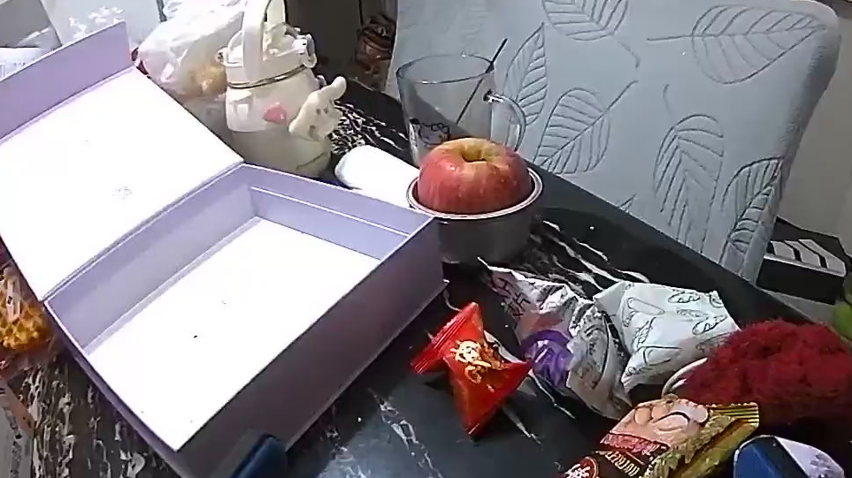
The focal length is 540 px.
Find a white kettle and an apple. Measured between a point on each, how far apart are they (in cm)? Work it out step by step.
White kettle: at (284, 117), depth ~ 44.8 cm
Apple: at (465, 177), depth ~ 35.3 cm
Difference across the image ~ 19.1 cm
Depth difference = 44.8 - 35.3 = 9.5 cm
Straight-line distance = sqrt(difference across the image**2 + depth difference**2) = sqrt(19.1**2 + 9.5**2) = 21.3 cm
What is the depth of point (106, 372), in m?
0.313
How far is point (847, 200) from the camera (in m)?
1.391
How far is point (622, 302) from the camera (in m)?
0.309
